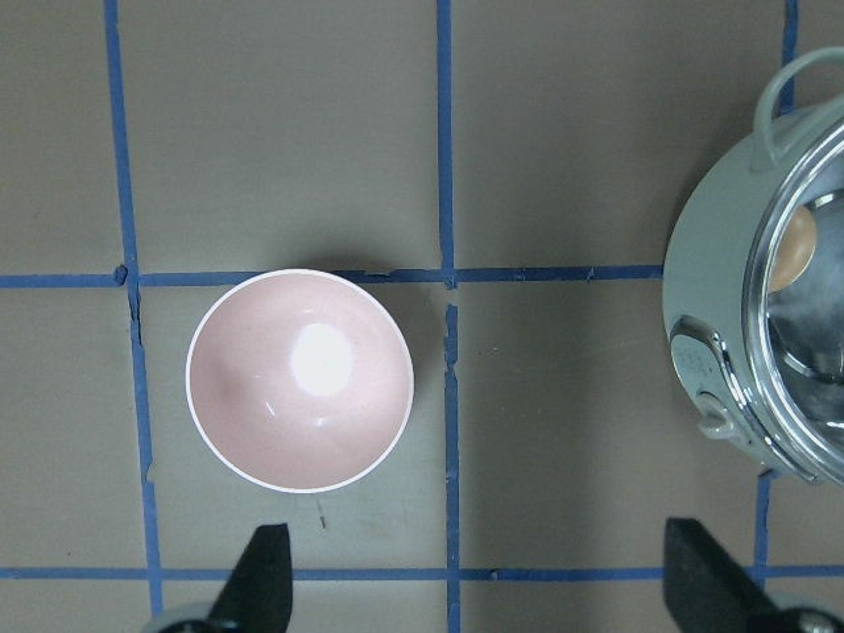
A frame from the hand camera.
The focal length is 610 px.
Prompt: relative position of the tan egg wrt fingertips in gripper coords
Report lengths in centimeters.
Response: right: 21.3; up: 7.9; forward: 22.4

